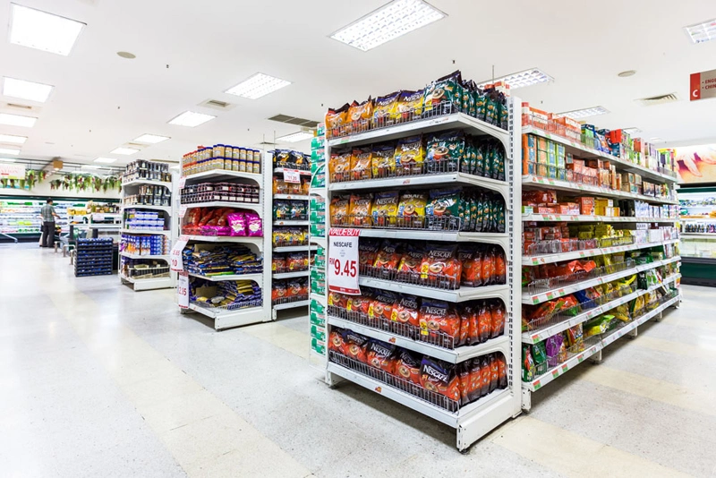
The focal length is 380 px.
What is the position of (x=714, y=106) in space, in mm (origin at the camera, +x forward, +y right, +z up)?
(7680, 7258, 2687)

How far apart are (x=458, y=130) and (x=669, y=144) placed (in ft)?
41.2

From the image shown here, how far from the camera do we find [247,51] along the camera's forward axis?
538 centimetres

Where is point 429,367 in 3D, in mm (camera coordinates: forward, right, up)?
(2293, 432, -780)

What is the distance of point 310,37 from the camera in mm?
4922

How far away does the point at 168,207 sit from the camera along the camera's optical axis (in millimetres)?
7566

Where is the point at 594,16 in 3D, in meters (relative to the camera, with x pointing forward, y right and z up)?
(4.33, 2.72, 2.55)

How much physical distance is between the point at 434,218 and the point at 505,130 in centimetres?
79

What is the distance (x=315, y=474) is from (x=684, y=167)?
12.1m

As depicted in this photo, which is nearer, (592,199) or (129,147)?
(592,199)

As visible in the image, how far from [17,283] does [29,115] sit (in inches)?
158

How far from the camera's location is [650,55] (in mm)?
5355

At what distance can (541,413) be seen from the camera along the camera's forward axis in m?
2.55

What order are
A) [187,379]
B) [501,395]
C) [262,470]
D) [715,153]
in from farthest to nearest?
1. [715,153]
2. [187,379]
3. [501,395]
4. [262,470]

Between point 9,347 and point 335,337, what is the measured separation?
3.41 m

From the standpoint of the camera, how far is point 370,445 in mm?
2143

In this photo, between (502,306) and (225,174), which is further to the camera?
(225,174)

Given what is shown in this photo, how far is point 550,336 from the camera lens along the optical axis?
2744 mm

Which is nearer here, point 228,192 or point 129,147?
point 228,192

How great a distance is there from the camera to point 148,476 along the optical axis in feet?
6.08

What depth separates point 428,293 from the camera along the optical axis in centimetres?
223

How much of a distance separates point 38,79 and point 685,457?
368 inches

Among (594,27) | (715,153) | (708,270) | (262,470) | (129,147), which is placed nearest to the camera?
(262,470)
